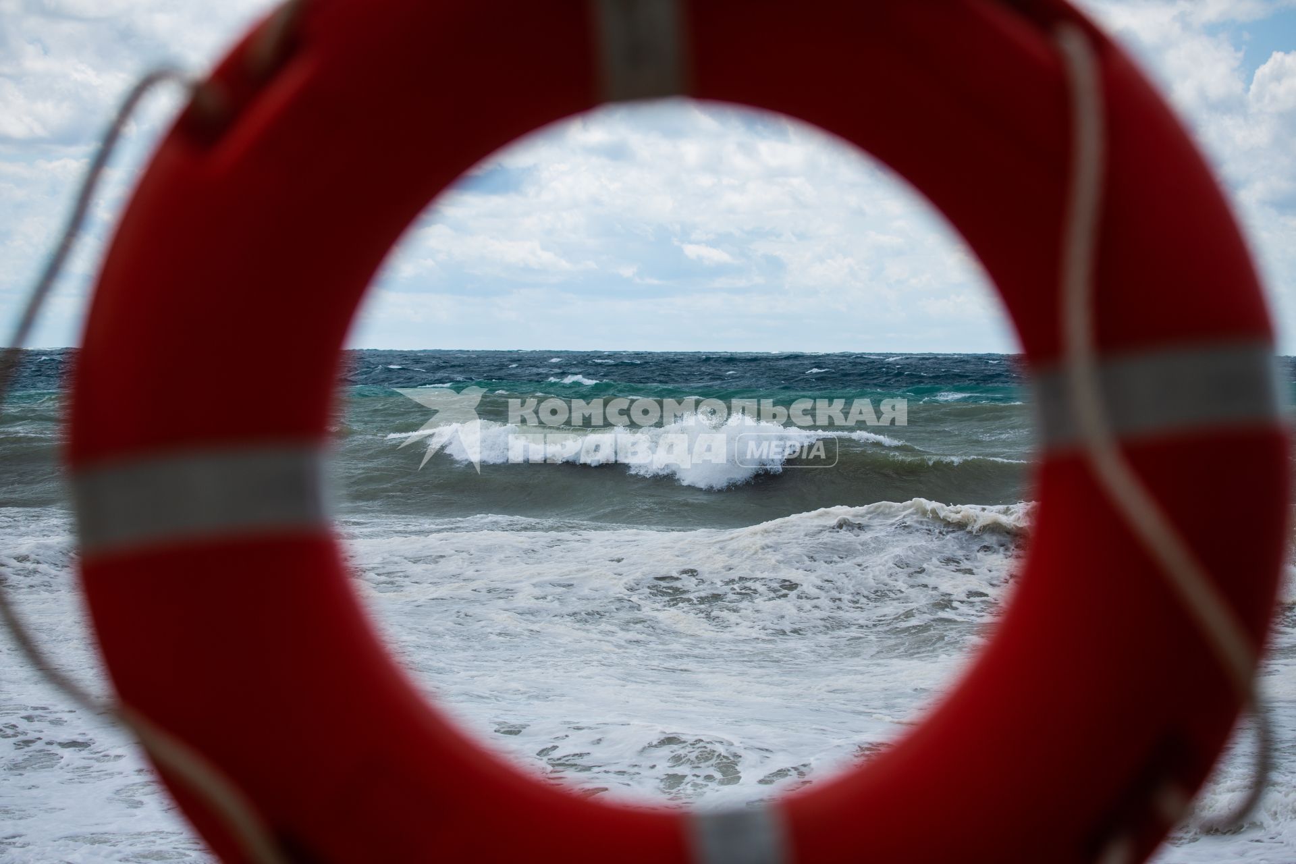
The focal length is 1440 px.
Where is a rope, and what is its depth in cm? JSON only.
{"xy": [1101, 432], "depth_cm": 83.4}
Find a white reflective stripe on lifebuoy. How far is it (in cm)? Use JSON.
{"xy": [1169, 391], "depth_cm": 85.8}
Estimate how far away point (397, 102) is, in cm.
86.6
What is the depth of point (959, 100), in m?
0.877
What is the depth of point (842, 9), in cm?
86.8
